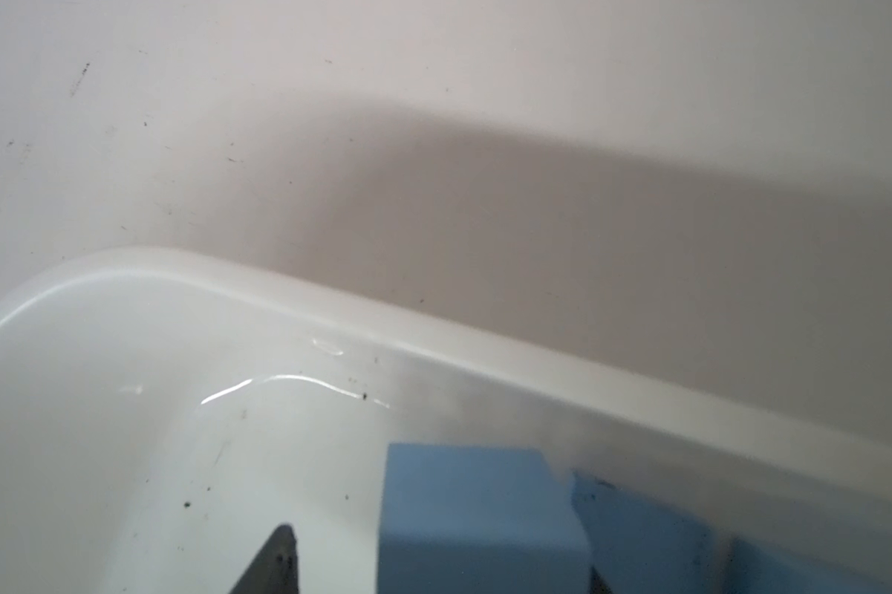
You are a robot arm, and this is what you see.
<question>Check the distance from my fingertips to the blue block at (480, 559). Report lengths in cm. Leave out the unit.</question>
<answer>2.8</answer>
